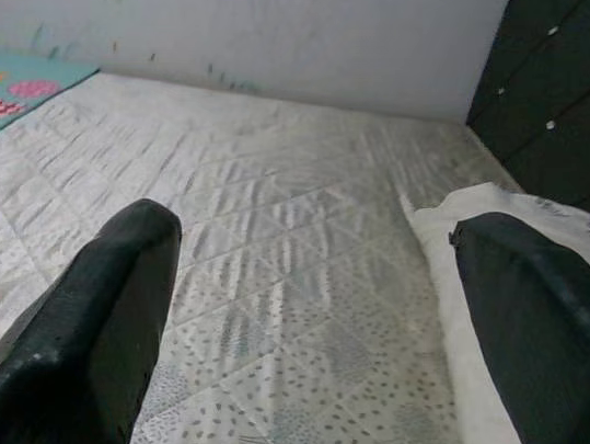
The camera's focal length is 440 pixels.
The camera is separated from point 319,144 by 117.3 centimeters.
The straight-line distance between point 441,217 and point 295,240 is 25.6 centimeters.
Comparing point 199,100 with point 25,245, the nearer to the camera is point 25,245.
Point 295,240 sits 80.0 centimeters from the camera.
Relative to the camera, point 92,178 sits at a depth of 87.0 centimeters.
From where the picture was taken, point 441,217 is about 76.8 centimeters away.
